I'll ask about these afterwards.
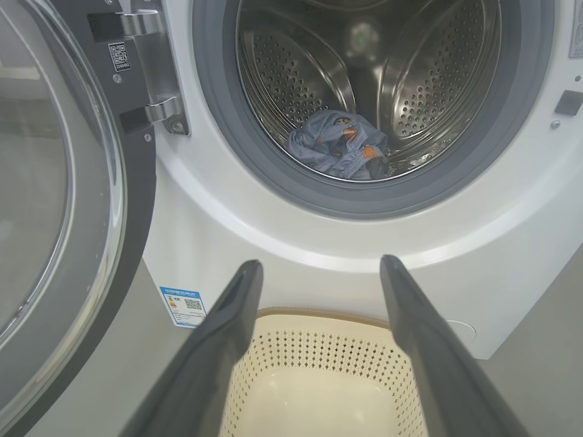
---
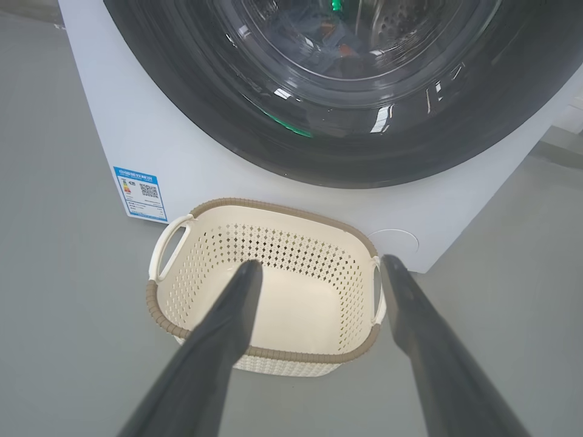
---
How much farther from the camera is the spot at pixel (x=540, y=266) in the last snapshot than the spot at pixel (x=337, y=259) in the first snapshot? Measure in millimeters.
244 millimetres

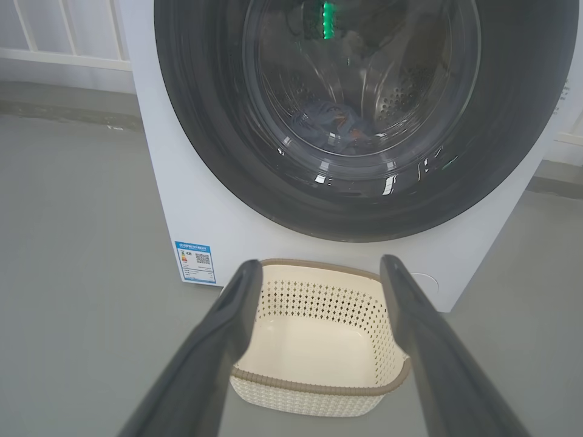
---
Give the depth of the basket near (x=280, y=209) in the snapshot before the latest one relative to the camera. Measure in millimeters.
468 millimetres

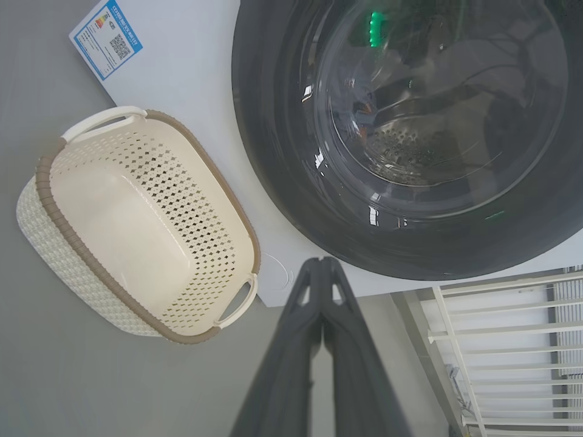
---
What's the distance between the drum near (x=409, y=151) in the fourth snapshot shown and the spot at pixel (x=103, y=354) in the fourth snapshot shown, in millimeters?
480 millimetres

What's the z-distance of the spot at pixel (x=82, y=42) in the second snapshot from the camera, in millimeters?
342 millimetres

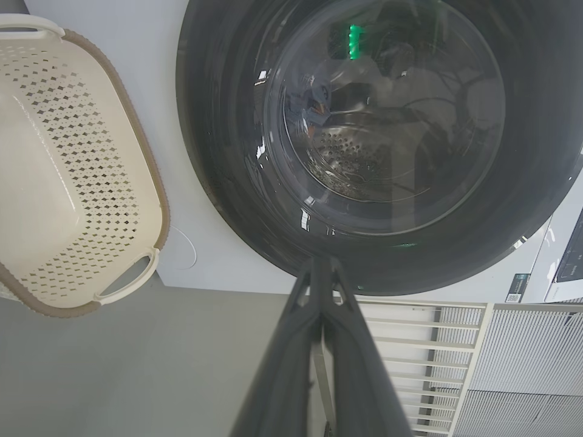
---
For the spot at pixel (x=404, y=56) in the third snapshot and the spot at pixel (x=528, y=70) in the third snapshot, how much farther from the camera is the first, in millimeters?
63 millimetres

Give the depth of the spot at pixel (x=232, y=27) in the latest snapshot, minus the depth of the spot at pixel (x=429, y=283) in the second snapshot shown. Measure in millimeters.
-256 millimetres

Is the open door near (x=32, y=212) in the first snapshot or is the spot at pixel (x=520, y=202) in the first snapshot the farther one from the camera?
the spot at pixel (x=520, y=202) in the first snapshot

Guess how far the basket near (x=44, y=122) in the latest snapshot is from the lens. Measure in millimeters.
422 millimetres

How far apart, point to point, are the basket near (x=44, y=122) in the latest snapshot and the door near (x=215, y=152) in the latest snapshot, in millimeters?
244 millimetres

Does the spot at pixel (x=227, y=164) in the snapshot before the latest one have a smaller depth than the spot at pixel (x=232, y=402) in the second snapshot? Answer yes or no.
no

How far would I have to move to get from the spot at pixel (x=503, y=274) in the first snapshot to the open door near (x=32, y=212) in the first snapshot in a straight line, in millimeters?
470 millimetres

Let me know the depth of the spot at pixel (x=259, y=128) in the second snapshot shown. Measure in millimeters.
353 millimetres

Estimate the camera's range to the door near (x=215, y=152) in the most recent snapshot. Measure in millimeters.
379 millimetres

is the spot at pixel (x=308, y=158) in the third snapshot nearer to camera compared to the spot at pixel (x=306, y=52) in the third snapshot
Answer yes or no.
no

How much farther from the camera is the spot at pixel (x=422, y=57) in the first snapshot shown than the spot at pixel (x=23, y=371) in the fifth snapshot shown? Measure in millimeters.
92 millimetres

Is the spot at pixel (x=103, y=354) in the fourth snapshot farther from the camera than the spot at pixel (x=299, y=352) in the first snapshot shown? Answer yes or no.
no

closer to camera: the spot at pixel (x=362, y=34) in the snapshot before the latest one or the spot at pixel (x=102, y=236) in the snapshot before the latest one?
the spot at pixel (x=362, y=34) in the snapshot before the latest one

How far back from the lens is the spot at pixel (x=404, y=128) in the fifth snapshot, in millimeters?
358 millimetres

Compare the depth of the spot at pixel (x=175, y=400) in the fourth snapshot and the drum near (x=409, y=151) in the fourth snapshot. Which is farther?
the spot at pixel (x=175, y=400) in the fourth snapshot

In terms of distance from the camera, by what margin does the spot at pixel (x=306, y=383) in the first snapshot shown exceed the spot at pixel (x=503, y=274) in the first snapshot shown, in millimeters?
140 millimetres

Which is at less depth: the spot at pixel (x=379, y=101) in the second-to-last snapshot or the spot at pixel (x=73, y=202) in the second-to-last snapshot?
the spot at pixel (x=379, y=101) in the second-to-last snapshot

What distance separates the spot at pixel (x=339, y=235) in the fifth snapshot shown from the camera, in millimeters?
417 millimetres

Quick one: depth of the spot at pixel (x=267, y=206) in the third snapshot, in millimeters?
456 millimetres

